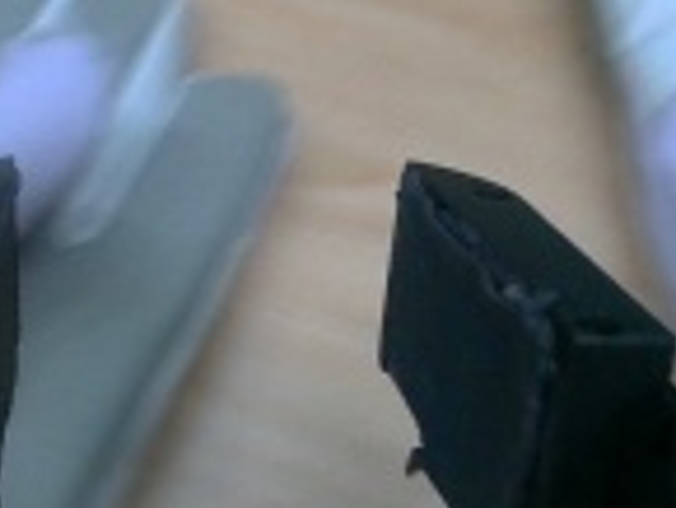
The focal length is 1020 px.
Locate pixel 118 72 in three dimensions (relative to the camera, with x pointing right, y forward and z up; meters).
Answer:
(-0.047, 0.213, 0.039)

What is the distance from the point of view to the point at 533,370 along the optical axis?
7.9 centimetres

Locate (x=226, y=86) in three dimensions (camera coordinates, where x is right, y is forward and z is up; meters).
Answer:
(-0.024, 0.217, 0.036)

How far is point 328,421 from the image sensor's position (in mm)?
200

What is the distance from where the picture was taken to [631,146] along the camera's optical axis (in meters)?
0.229

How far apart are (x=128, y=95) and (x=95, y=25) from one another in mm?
23

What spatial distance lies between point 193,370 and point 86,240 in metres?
0.034

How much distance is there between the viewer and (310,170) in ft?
0.761

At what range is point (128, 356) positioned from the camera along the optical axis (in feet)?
0.580

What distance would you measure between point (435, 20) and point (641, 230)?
72 mm

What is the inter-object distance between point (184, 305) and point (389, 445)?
0.047 meters

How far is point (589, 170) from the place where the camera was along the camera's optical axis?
242 millimetres

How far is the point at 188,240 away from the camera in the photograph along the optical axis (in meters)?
0.193

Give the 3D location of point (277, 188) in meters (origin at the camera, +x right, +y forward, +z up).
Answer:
(-0.014, 0.227, 0.015)

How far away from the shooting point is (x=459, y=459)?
0.297ft

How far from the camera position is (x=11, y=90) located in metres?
0.162
